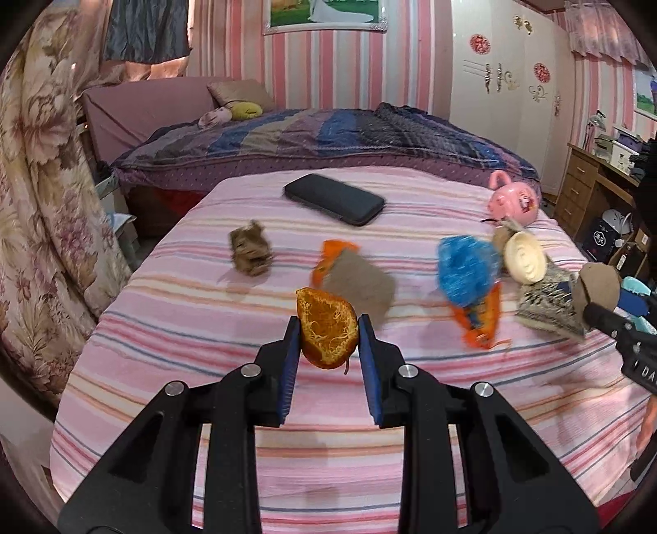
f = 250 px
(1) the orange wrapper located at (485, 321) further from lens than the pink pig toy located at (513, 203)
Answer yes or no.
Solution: no
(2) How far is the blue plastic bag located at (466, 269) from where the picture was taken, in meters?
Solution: The blue plastic bag located at (466, 269) sits about 0.186m away.
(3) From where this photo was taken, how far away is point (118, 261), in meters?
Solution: Roughly 0.372m.
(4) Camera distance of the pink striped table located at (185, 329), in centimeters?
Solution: 19.3cm from the camera.
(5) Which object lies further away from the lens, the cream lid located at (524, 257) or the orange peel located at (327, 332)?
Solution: That would be the cream lid.
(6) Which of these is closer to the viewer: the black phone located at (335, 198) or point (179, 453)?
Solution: Point (179, 453) is nearer the lens.
